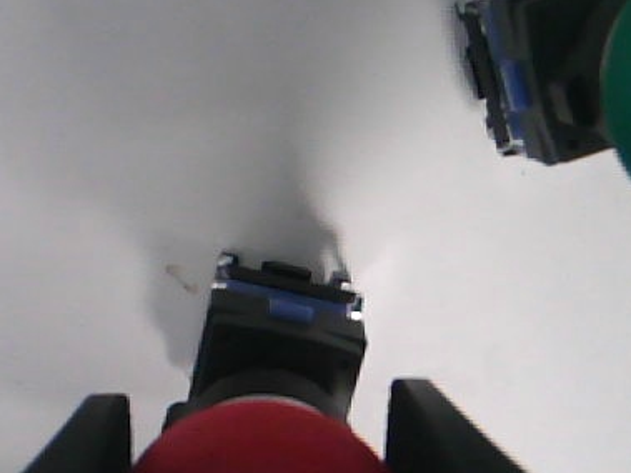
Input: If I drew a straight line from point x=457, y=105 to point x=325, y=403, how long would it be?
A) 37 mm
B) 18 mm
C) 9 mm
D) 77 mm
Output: D)
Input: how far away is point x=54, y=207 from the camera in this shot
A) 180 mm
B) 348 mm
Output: A)
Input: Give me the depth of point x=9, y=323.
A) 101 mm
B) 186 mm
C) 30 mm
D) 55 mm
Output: B)
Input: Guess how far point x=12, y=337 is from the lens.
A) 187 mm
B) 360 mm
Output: A)
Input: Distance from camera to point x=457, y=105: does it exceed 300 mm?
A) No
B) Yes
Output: A)
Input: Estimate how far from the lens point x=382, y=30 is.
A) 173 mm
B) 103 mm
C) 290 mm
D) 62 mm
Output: A)
